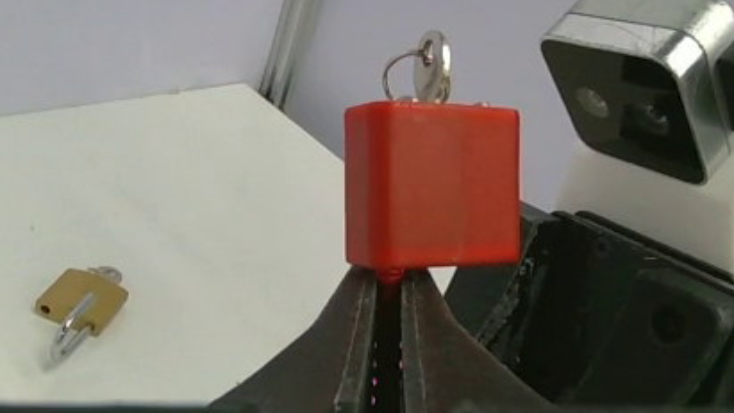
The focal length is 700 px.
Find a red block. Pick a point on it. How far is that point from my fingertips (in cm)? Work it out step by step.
Where the fingertips would meet: pixel (386, 280), depth ≈ 14.9 cm
Red block: pixel (429, 167), depth ≈ 12.8 cm
Forward = object depth - fingertip depth = 12.8 - 14.9 = -2.1 cm
Right of the fingertips ≈ 0.8 cm
Down from the fingertips ≈ -2.3 cm
Distance = sqrt(forward^2 + right^2 + down^2) = sqrt((-2.1)^2 + 0.8^2 + (-2.3)^2) = 3.2 cm
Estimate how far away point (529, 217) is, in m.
0.180
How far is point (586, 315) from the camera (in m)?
0.175
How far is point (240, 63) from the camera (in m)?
0.841
